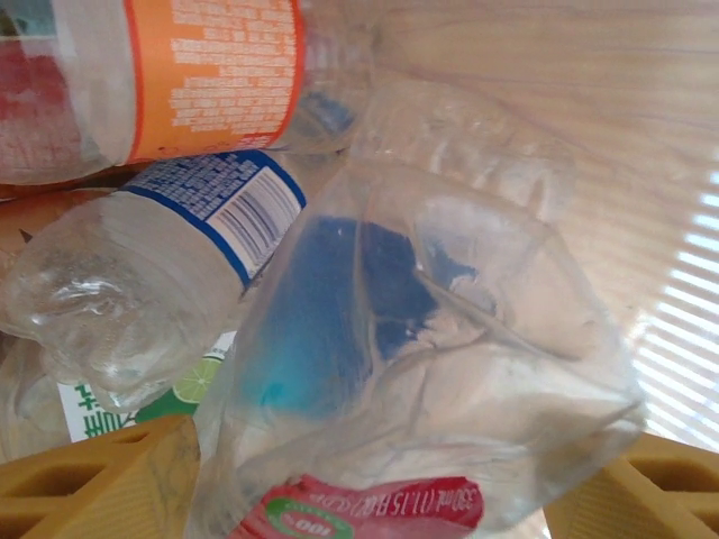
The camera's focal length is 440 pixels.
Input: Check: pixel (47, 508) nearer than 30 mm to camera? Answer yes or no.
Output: No.
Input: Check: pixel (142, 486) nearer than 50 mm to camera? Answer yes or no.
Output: No.
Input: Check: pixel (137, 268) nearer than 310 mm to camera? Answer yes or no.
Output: Yes.
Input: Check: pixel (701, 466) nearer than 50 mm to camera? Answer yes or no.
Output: No.
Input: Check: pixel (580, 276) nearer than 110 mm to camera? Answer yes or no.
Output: No.
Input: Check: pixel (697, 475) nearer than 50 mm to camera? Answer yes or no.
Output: No.
